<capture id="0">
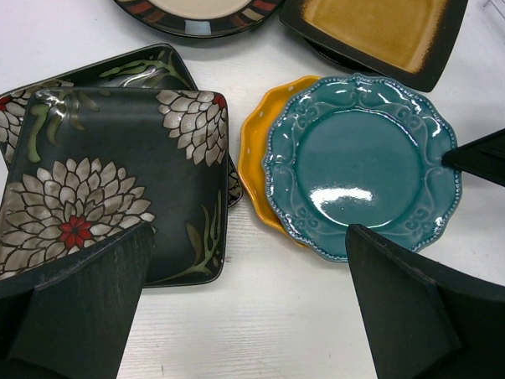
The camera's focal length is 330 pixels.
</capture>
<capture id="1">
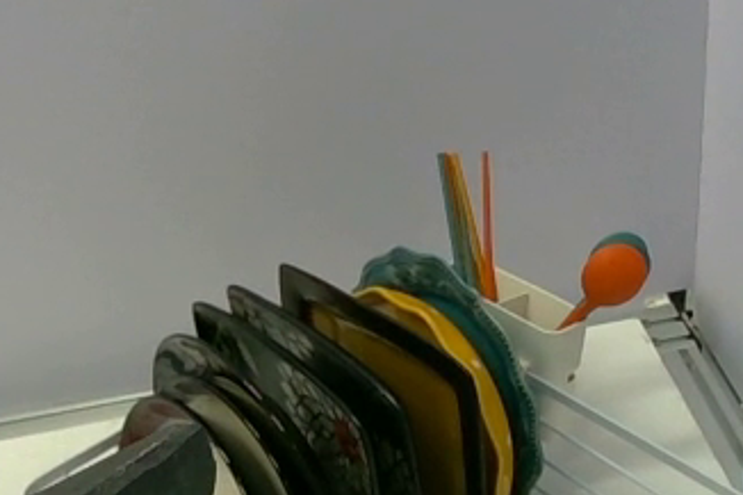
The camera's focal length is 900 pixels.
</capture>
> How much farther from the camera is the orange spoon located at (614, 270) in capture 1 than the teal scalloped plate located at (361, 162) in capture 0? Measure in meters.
0.230 m.
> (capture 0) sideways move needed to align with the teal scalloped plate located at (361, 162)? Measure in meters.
Right by 0.111 m.
